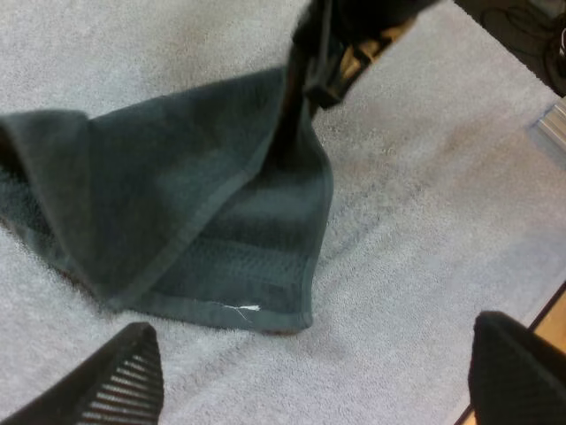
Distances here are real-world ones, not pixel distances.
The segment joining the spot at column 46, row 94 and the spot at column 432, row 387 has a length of fifteen inches.
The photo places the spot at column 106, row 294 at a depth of fourteen inches.
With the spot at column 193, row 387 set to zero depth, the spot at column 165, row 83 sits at five inches.
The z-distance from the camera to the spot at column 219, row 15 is twenty-one inches.
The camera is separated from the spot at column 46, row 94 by seventeen inches.
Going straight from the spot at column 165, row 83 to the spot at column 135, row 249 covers six inches.
